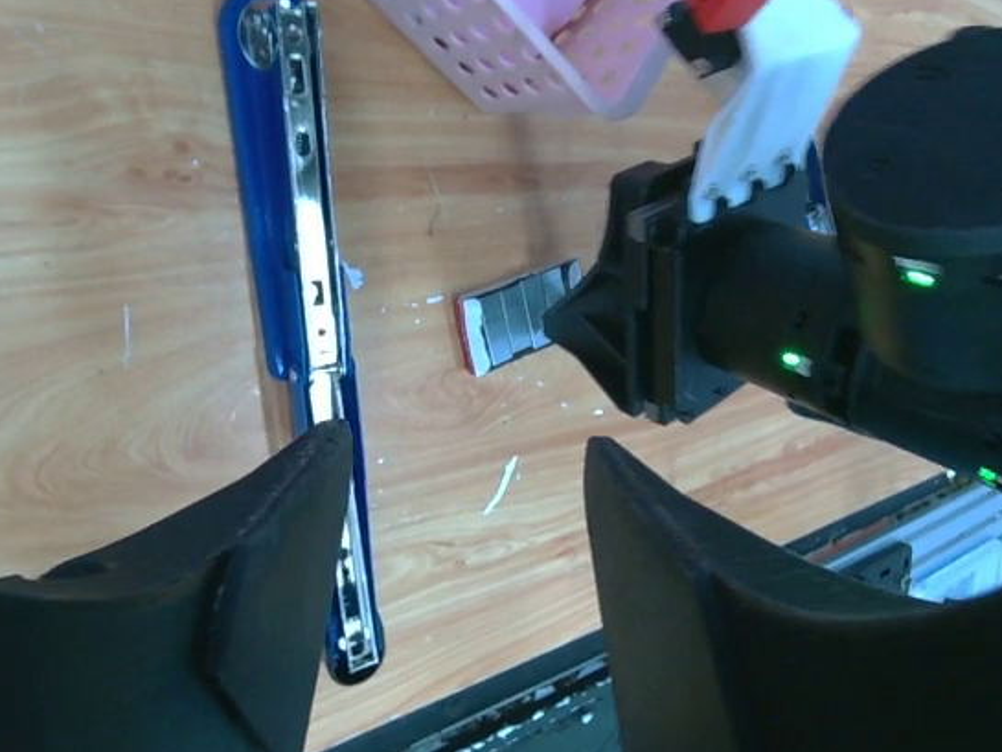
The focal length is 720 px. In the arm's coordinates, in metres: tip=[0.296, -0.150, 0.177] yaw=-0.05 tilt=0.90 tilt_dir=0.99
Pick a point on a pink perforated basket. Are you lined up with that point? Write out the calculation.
Pink perforated basket: at (600, 63)
Where the gripper would land if it went straight down: (245, 348)
Gap right in the image ~ 0.126 m
Gap up in the image ~ 0.117 m
Image right, in the arm's axes = (cos(yaw), sin(yaw)) = (cos(-0.05), sin(-0.05)) = (0.999, -0.050)
Image up, in the arm's axes = (-sin(yaw), cos(yaw)) = (0.050, 0.999)
Move = gap right * image right + gap up * image up = 0.126 * (0.999, -0.050) + 0.117 * (0.050, 0.999) = (0.132, 0.111) m
Target = tip + move = (0.296, -0.150) + (0.132, 0.111) = (0.428, -0.039) m
Distance to move = sqrt(0.132**2 + 0.111**2) = 0.172 m
Lined up (within 0.02 m)? 0.172 >= 0.02, so no
